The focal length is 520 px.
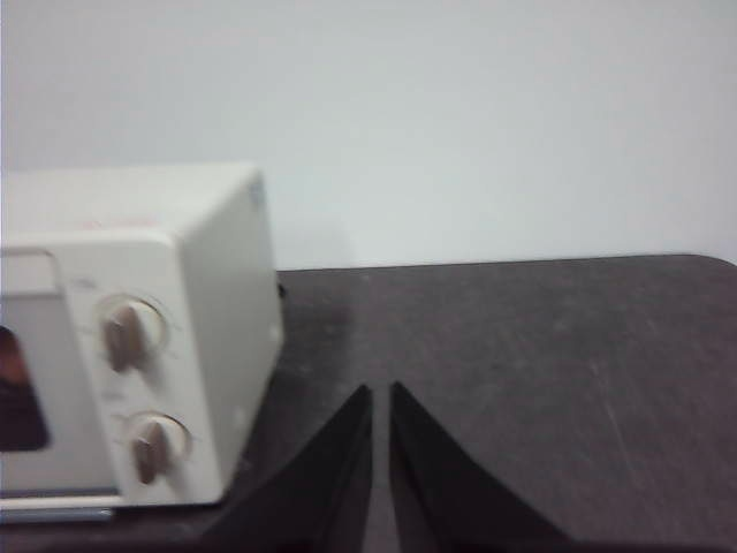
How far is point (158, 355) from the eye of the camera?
11.15 inches

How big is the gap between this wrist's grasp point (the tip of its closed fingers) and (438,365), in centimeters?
39.8

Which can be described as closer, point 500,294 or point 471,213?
point 500,294

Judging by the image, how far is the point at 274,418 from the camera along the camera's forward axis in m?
0.442

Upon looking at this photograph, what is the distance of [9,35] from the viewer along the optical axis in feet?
2.063

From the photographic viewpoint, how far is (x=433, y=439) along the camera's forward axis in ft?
0.302

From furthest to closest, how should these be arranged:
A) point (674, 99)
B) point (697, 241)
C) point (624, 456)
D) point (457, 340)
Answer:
point (697, 241), point (674, 99), point (457, 340), point (624, 456)

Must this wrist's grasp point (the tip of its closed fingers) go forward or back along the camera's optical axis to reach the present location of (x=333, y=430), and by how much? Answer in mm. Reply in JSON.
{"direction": "back", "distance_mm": 27}

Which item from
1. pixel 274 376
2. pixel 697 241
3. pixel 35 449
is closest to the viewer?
pixel 35 449

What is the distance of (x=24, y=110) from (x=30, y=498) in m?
0.535

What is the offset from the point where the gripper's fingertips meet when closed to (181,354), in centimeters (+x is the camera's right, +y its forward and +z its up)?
(-10.8, 16.0, -1.4)

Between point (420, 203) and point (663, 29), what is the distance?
0.366 m

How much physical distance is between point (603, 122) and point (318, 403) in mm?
520

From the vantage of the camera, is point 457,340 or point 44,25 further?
point 44,25

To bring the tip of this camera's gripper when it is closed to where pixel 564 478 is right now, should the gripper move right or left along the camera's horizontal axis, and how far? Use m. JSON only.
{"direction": "right", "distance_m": 0.131}

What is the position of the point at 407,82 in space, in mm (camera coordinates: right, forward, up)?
(37, 661, 245)

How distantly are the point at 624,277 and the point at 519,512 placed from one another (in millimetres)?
699

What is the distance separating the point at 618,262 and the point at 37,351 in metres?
0.708

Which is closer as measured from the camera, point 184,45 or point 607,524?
point 607,524

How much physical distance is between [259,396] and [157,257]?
181 millimetres

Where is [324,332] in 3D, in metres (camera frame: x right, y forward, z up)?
(-0.061, 0.586, -0.065)

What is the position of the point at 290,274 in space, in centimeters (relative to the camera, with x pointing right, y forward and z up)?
(-12.6, 75.1, 0.0)

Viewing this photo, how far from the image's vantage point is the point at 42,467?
322mm

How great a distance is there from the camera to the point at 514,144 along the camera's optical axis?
69.3cm

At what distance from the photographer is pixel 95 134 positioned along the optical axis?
0.677 meters

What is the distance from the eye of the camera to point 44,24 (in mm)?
627

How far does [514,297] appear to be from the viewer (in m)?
0.648
